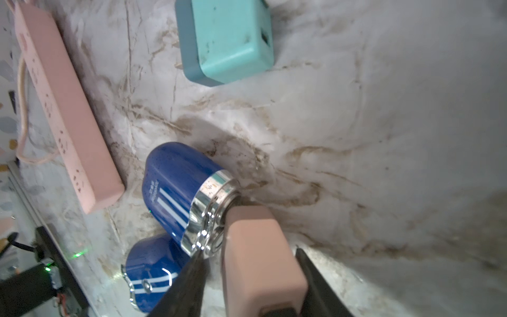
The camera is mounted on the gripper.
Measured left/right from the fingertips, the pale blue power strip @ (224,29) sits 1.2 cm to the left.
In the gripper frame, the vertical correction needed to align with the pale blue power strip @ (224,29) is 10.0 cm up.
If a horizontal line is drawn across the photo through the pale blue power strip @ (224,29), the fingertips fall below it.
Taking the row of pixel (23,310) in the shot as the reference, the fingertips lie above it.
